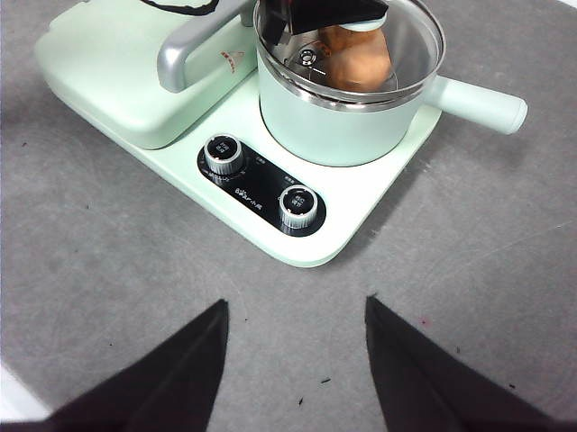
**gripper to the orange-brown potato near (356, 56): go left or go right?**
right

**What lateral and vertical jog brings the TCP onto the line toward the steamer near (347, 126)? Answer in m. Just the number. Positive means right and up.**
0.041, 0.021

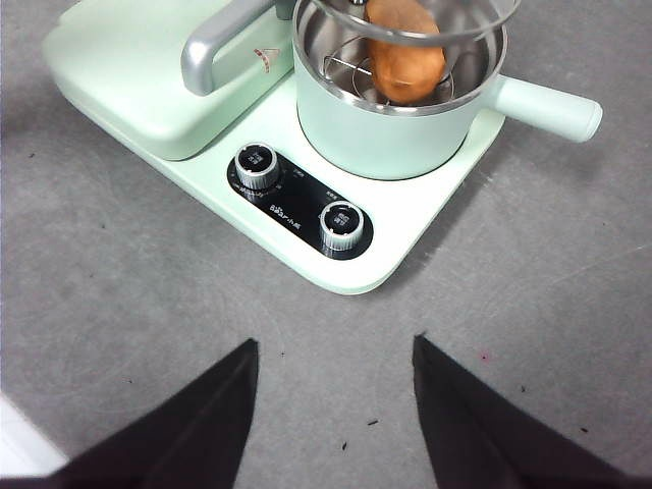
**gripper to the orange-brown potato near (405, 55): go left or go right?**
right

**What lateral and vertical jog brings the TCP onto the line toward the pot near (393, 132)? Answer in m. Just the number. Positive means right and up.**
0.041, 0.028

